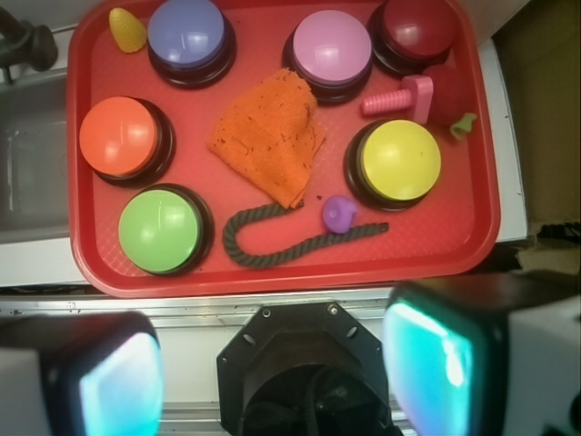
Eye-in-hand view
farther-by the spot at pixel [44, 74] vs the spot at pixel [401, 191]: 5.2 centimetres.
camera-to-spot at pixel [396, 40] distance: 27.0 centimetres.
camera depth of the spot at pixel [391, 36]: 27.0 centimetres.
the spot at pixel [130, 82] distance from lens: 29.9 centimetres.
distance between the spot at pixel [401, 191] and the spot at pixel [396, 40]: 14.4 centimetres.
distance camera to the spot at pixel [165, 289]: 28.0 centimetres.
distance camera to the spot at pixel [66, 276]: 29.9 centimetres.
